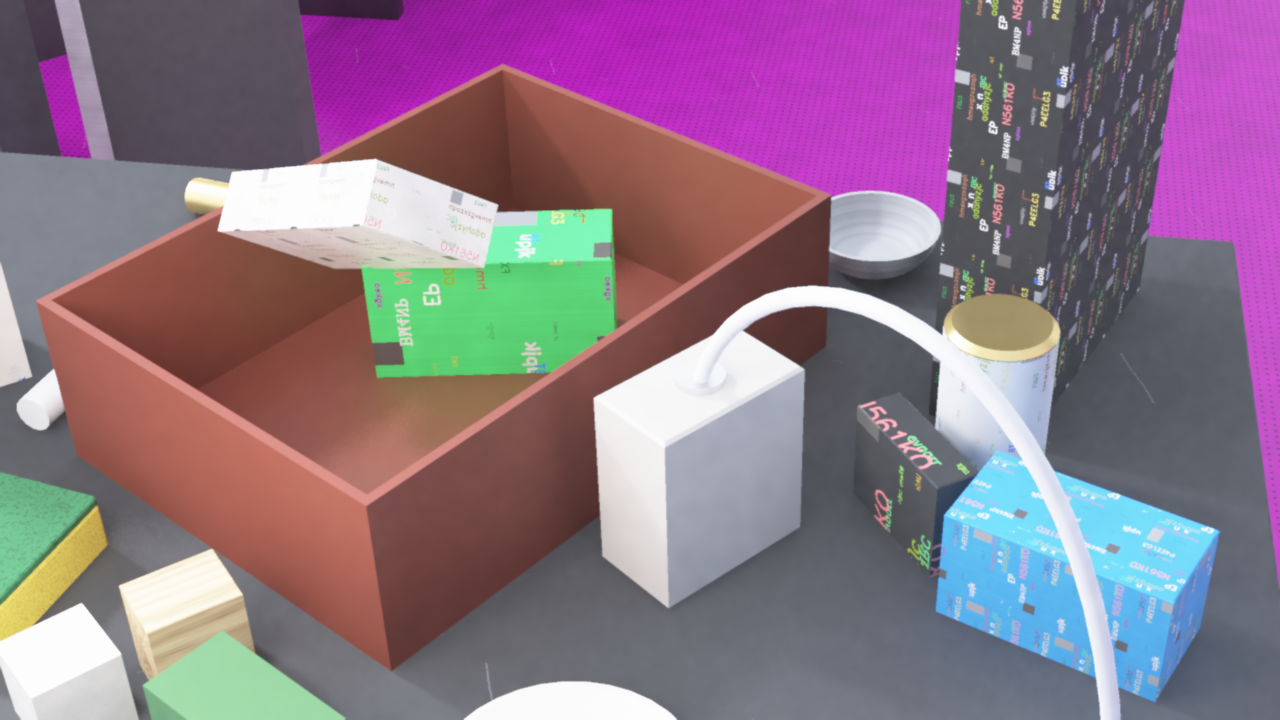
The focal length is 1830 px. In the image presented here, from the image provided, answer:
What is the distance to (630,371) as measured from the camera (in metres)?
1.084

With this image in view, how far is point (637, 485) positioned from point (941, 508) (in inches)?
6.80

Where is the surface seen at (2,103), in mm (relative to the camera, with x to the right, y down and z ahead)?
(-876, -353, 2522)

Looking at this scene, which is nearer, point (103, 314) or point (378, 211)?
point (378, 211)

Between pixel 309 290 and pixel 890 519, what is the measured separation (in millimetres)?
445

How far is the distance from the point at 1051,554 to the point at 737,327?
8.36 inches

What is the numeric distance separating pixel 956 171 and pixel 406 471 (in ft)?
1.214

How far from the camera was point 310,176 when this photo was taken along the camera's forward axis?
1093 mm

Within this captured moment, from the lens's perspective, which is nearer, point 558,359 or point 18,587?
point 18,587

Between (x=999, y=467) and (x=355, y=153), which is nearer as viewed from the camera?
(x=999, y=467)

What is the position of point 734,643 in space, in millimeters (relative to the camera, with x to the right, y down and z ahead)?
(53, 159, 1026)

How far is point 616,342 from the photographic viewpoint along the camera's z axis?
1062mm

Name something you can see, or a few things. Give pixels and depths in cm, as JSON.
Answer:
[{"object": "block", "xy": [183, 611], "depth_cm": 97.1}]

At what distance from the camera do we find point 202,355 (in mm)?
1222

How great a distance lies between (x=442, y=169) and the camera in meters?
1.333

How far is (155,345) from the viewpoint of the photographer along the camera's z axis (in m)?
1.188

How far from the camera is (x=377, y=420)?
1.197 metres

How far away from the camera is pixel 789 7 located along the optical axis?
3.503 m
